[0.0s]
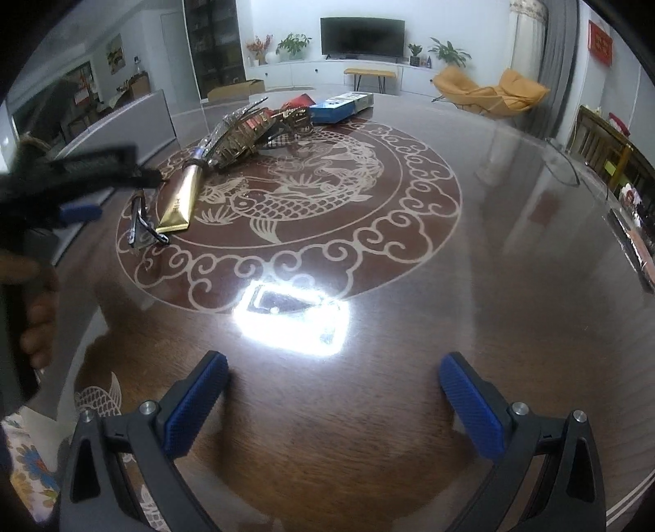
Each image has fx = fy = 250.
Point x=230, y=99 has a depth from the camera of 46.1 cm.
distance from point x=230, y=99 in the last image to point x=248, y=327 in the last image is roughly 60.7 cm
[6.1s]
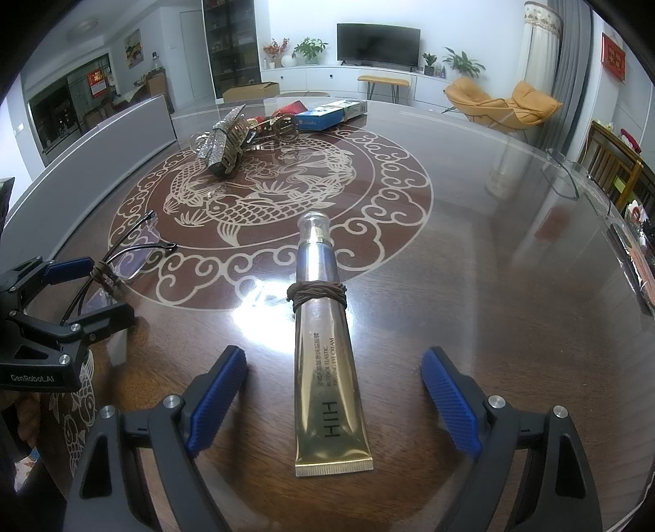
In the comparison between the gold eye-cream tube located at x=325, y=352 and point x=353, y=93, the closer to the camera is the gold eye-cream tube located at x=325, y=352.
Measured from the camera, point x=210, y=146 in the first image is 20.2 cm away.
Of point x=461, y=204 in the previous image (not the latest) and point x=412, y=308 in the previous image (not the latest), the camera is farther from point x=461, y=204 in the previous image (not the latest).
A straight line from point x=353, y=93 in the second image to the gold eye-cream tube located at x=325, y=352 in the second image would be 292.6 cm long.
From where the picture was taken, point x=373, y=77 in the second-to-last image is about 192.2 cm away.
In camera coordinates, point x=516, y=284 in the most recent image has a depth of 14.5 cm.
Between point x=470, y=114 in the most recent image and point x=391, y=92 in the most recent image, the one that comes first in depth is point x=470, y=114 in the most recent image.
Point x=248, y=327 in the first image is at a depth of 12.9 cm.
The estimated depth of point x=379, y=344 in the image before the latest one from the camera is 12.2 cm.
